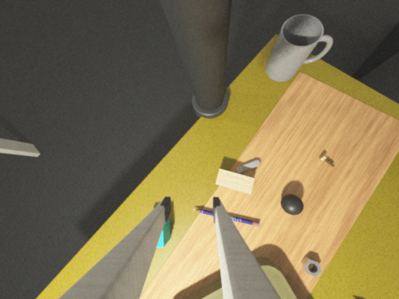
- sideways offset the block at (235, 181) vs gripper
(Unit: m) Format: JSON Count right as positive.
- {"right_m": 0.077}
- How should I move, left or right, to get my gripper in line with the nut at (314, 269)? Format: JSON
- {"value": "right"}
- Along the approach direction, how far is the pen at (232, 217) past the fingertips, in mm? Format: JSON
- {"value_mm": 182}
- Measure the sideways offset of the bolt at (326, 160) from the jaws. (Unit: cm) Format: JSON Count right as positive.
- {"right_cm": 26.8}
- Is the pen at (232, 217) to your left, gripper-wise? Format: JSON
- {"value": false}
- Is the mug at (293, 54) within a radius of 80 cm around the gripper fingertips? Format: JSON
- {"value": true}
